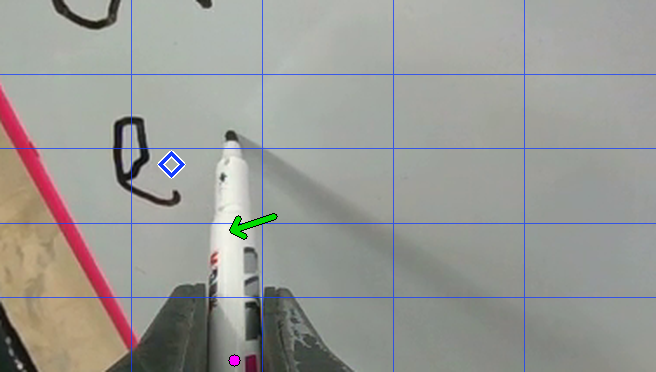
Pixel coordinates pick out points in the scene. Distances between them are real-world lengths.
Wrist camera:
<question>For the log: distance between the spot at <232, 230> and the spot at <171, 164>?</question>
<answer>approx 57 millimeters</answer>
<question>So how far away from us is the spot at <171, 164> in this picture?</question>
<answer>Estimated at 199 millimeters.</answer>
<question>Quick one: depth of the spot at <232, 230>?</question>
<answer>Estimated at 149 millimeters.</answer>
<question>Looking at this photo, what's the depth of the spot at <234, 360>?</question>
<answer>It's 101 millimeters away.</answer>
